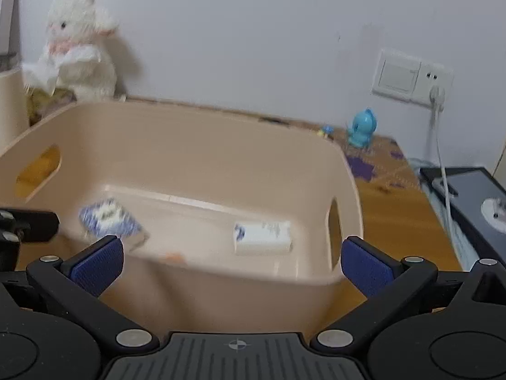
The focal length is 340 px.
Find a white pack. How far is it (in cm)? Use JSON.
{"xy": [263, 238], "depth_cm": 35.8}
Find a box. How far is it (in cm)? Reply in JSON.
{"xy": [109, 221], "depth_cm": 33.8}
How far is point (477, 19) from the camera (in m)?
0.526
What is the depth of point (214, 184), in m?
0.400
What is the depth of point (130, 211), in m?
0.390
